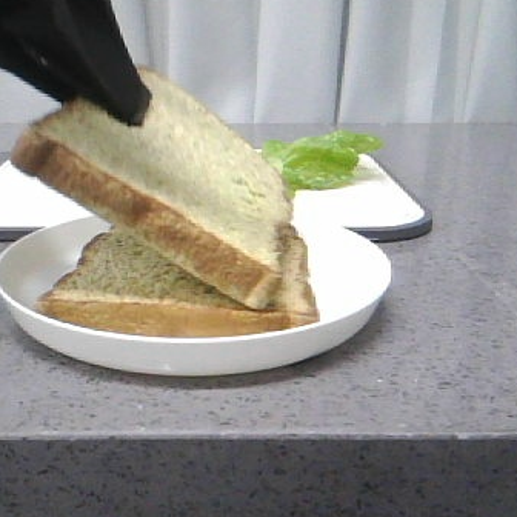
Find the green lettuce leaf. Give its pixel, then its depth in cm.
(319, 159), 54.6 cm
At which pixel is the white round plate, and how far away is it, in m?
(350, 276), 0.379 m
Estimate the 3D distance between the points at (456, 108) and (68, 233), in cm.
60.8
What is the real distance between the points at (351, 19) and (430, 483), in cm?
66.7
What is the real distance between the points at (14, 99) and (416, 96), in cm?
44.6
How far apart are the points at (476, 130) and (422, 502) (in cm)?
68.9
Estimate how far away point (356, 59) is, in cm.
81.7
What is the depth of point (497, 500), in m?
0.269
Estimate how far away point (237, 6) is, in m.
0.820
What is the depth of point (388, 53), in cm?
82.3
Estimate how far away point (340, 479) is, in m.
0.265
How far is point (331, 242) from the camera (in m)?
0.401
